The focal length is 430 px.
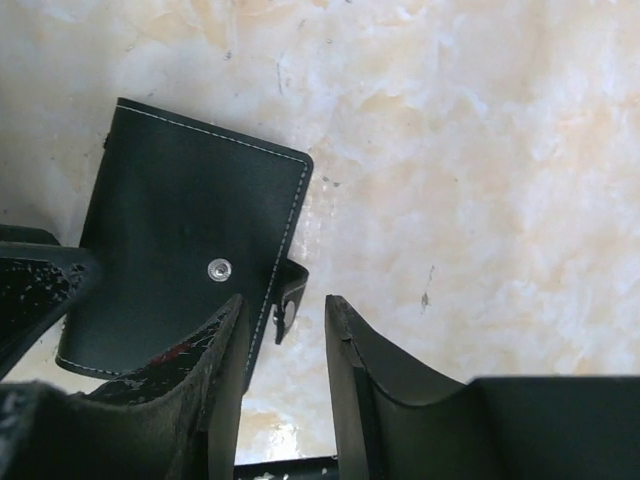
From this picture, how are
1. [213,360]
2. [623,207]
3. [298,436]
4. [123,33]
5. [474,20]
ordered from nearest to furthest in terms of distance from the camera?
[213,360], [123,33], [474,20], [298,436], [623,207]

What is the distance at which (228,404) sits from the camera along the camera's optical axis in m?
0.096

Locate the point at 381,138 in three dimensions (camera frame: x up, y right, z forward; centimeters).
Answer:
(4.5, 2.7, 19.5)

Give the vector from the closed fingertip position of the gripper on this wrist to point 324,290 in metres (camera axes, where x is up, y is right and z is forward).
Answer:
(-0.002, 0.013, 0.055)

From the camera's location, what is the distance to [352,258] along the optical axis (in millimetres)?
204

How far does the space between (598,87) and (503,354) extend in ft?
0.481

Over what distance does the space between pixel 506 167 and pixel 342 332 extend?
0.151 meters

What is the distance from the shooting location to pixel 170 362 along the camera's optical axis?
0.086 meters

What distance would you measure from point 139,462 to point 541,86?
0.230 metres

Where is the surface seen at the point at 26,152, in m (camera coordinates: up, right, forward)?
(0.033, -0.110, 0.156)

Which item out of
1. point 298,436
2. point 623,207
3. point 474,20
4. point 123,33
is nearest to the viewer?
point 123,33

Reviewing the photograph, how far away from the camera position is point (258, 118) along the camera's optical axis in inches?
7.01

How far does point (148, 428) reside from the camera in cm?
4.6

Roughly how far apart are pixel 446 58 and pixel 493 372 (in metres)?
0.167

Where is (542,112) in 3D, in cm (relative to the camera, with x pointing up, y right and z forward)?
(6.3, 10.9, 21.6)

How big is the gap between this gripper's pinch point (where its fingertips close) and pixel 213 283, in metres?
0.039

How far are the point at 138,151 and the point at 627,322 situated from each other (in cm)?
28.5

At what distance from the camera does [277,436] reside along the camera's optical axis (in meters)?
0.213

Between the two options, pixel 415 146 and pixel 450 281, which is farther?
pixel 450 281

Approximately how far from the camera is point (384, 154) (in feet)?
0.647

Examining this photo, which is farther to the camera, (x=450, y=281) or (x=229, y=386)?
(x=450, y=281)

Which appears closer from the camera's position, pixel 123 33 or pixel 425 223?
pixel 123 33

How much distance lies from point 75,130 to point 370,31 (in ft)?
0.412

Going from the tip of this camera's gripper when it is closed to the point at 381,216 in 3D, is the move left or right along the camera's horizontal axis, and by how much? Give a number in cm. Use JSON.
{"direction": "right", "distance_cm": 3.9}

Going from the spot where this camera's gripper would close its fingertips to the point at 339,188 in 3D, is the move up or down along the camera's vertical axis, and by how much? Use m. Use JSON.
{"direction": "up", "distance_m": 0.044}

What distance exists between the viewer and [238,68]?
172 millimetres

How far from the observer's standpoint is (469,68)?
0.200m
